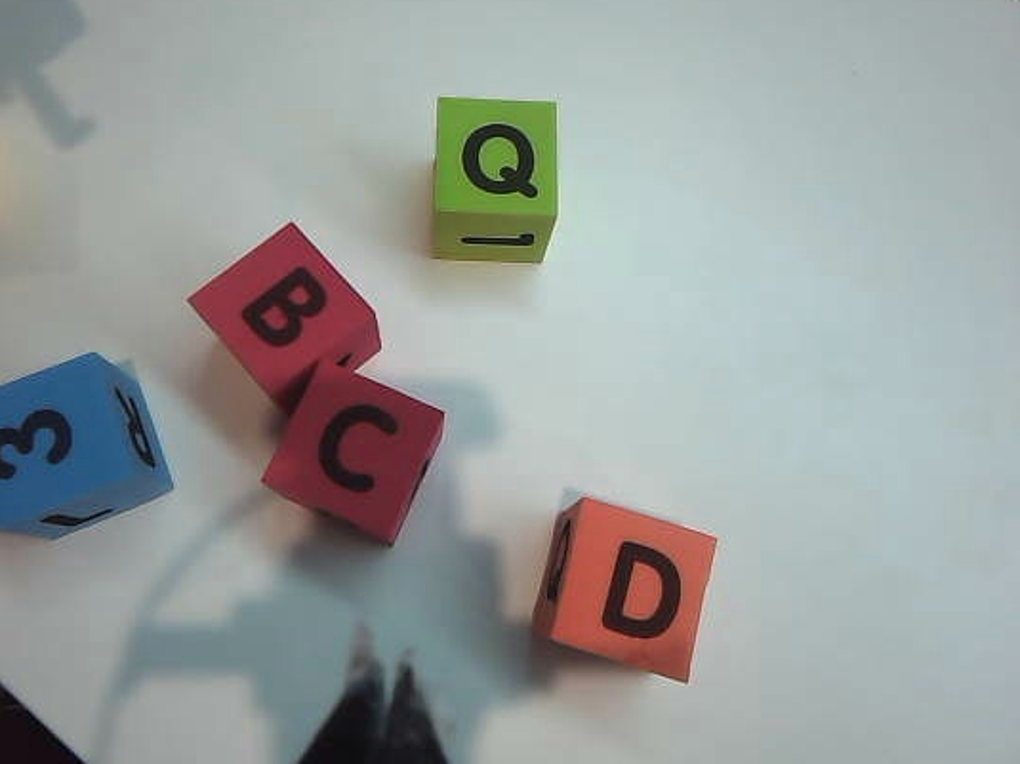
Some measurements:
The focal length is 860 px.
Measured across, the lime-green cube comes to 5 centimeters.
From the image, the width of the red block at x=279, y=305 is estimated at 5 centimeters.
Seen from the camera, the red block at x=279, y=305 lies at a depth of 33 centimeters.
